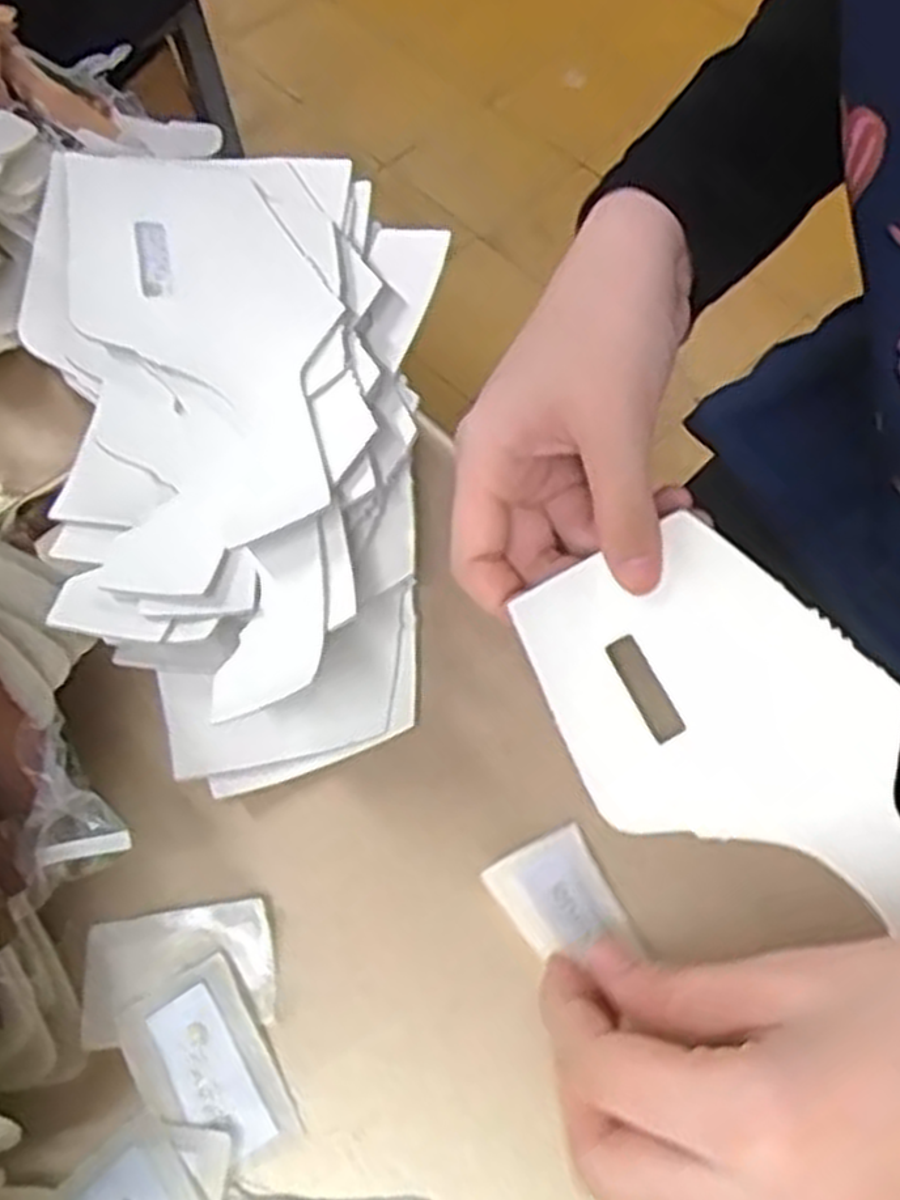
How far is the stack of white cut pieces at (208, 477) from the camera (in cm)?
37.5
